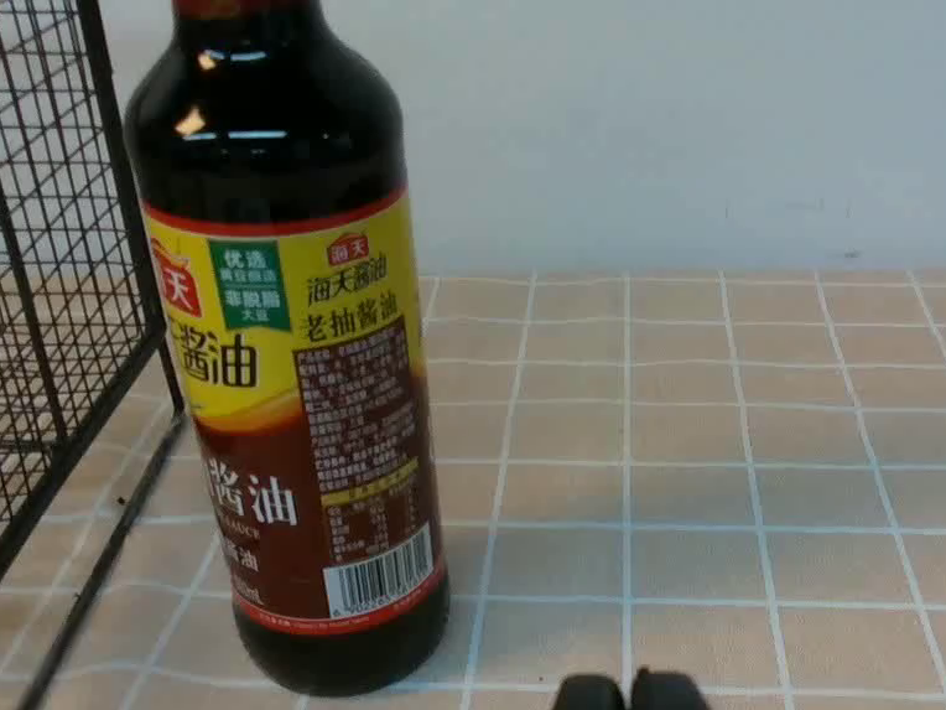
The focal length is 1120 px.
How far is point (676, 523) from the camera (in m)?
0.40
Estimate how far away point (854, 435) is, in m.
0.45
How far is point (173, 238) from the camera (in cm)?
23.3
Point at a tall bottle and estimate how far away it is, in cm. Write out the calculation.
Location: (294, 373)
Opposite edges: (172, 357), (422, 331)
Span in pixels = √((422 − 172)² + (357 − 331)²) = 251 px
Physical span ≈ 5.7 cm
Depth = focal length × physical span / span in pixels = 1120 × 5.7 / 251 = 25.4 cm
